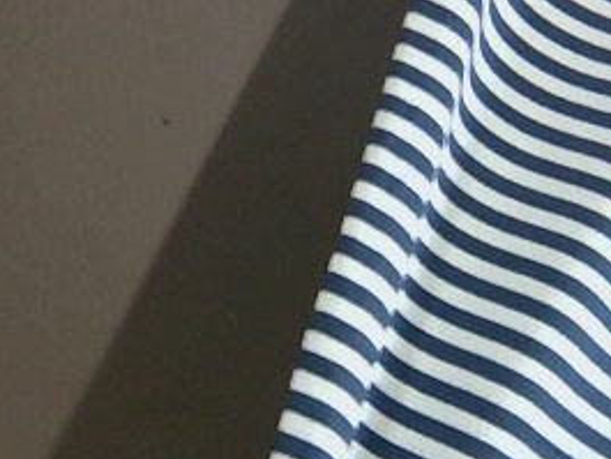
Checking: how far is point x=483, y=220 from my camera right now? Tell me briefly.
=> Point x=483, y=220 lies at roughly 20.3 cm from the camera.
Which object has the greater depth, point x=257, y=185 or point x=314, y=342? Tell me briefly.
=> Looking at point x=257, y=185 and point x=314, y=342, the one further back is point x=257, y=185.
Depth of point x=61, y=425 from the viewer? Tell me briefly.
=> Measured from the camera, point x=61, y=425 is 20.2 cm away.
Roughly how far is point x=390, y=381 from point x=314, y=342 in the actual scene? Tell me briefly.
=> The straight-line distance between point x=390, y=381 and point x=314, y=342 is 1.8 cm.
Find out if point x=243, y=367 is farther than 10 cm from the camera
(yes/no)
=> Yes
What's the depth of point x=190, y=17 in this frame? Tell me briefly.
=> Seen from the camera, point x=190, y=17 lies at a depth of 21.1 cm.
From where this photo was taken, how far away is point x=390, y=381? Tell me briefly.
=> Relative to the camera, point x=390, y=381 sits at a depth of 19.3 cm.
